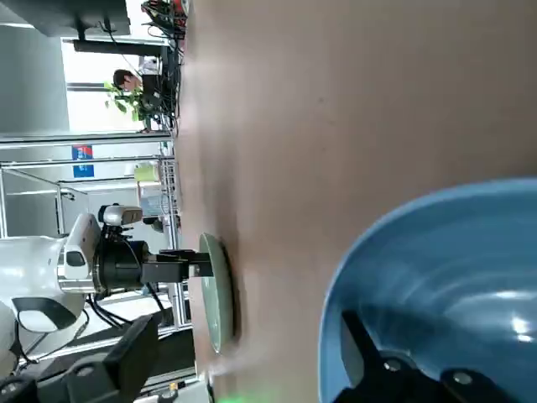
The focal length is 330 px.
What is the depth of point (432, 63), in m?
0.111
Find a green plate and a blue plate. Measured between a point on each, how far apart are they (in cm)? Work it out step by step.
Green plate: at (222, 329), depth: about 47.9 cm
Blue plate: at (439, 279), depth: about 11.6 cm
Gap across the image: about 20.6 cm
Depth gap = 47.9 - 11.6 = 36.3 cm
Distance = sqrt(gap across the image^2 + depth gap^2) = sqrt(20.6^2 + 36.3^2) = 41.7 cm
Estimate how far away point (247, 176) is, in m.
0.356
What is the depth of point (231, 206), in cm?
44.8
